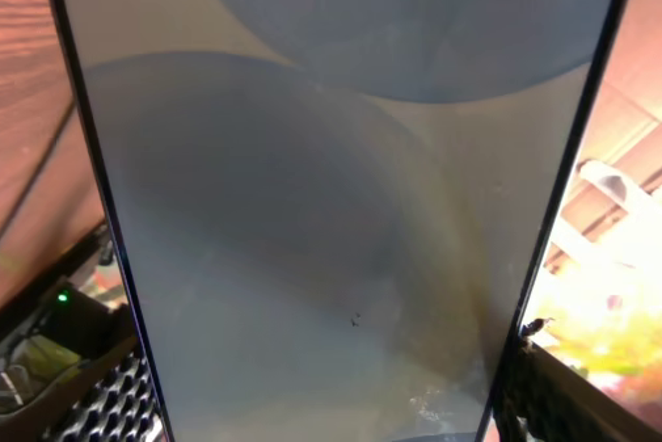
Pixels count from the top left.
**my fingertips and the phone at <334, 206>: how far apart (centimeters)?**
4.2 centimeters.

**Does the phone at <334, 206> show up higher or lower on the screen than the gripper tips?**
Higher.

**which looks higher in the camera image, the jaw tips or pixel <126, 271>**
Pixel <126, 271>.

